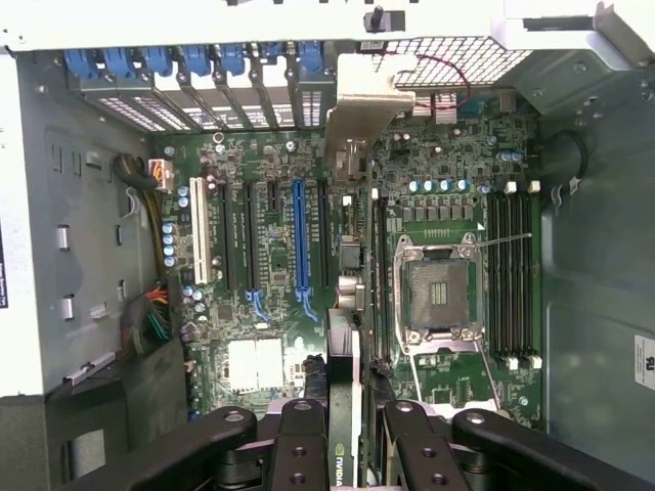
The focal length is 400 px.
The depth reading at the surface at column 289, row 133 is 33.5 cm.
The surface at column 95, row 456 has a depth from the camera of 21.4 cm.
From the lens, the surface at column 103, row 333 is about 25.2 cm away.
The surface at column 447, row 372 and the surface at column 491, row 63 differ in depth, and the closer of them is the surface at column 491, row 63.
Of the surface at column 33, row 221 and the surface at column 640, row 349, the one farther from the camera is the surface at column 640, row 349.
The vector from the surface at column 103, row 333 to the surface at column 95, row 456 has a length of 7.2 cm.
